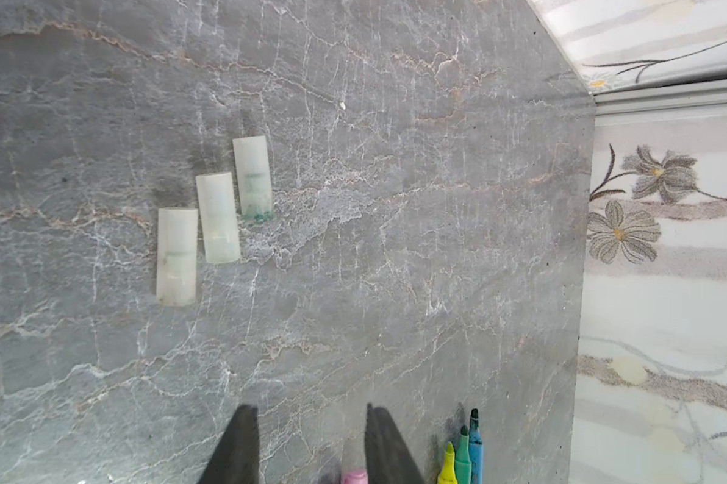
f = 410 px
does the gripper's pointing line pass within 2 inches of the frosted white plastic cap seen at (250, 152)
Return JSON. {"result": true}
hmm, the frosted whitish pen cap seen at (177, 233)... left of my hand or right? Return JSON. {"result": "left"}
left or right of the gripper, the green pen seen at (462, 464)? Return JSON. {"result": "right"}
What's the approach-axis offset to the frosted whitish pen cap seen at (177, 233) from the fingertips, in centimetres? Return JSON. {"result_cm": 7.4}
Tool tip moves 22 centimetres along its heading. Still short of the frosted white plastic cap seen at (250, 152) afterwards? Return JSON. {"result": false}
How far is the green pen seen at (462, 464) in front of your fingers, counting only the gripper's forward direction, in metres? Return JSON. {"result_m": 0.145}
